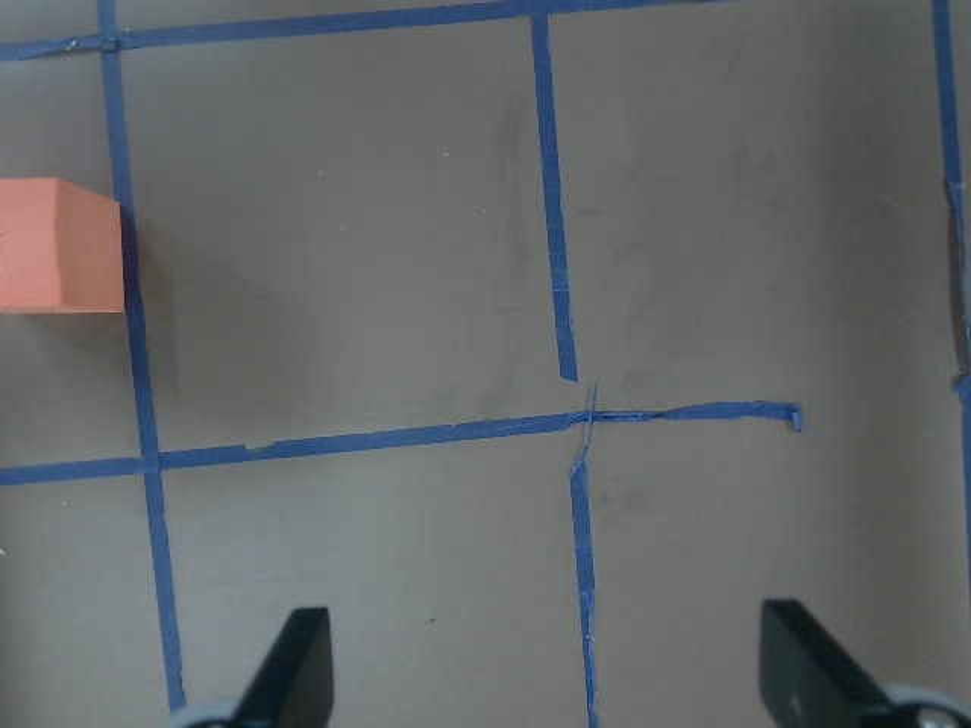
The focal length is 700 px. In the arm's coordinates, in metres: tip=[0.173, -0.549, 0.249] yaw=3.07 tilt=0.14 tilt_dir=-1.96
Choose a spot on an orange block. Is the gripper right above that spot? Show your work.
Orange block: pixel (58, 228)
Where the gripper would land: (495, 476)
Offset right in the image ≈ -0.212 m
Offset up in the image ≈ 0.134 m
Image right, in the arm's axes = (cos(yaw), sin(yaw)) = (cos(3.07), sin(3.07)) = (-0.997, 0.072)
Image up, in the arm's axes = (-sin(yaw), cos(yaw)) = (-0.072, -0.997)
Move = offset right × image right + offset up × image up = -0.212 × (-0.997, 0.072) + 0.134 × (-0.072, -0.997) = (0.202, -0.149) m
New position = tip + move = (0.173, -0.549) + (0.202, -0.149) = (0.375, -0.698) m
Length of the move = √(0.202² + (-0.149)²) = 0.251 m
Lined up (within 0.02 m)? 0.251 ≥ 0.02, so no
